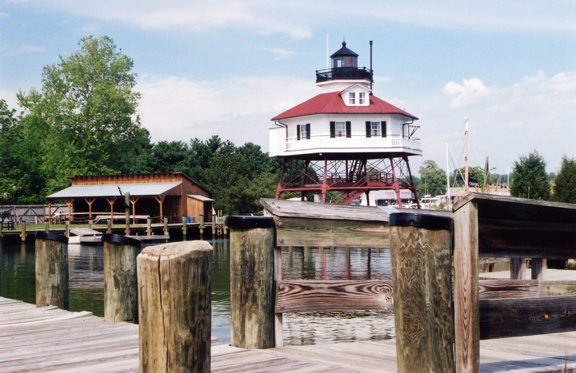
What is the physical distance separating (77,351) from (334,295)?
2094mm

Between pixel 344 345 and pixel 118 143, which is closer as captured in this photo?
pixel 344 345

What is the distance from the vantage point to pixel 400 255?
159 inches

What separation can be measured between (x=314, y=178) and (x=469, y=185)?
29964 mm

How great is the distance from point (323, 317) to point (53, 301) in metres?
6.88

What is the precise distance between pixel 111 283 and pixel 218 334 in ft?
15.5

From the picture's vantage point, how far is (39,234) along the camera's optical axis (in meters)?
8.88

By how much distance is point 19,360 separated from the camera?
17.3 feet

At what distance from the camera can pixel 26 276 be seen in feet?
83.4

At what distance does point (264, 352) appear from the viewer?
5.29 meters

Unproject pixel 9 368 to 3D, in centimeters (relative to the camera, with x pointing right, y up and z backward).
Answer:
(-197, -129, -500)

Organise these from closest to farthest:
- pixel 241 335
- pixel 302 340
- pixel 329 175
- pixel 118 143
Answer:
1. pixel 241 335
2. pixel 302 340
3. pixel 329 175
4. pixel 118 143

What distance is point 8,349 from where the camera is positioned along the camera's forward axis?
5.83 metres

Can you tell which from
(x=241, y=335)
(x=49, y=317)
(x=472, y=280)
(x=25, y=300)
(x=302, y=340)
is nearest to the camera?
(x=472, y=280)

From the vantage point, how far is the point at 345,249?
43812 mm

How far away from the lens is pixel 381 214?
5293 mm

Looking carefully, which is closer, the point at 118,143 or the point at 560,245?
the point at 560,245

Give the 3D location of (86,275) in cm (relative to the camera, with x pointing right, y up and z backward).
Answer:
(-728, -322, -2548)

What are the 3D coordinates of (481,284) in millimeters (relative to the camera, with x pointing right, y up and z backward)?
(1377, -696, -5027)

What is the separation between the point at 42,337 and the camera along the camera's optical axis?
20.9ft

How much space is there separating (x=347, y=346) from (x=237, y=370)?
4.79 feet

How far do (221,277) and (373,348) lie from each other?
19391 millimetres

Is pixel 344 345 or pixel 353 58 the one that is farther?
pixel 353 58
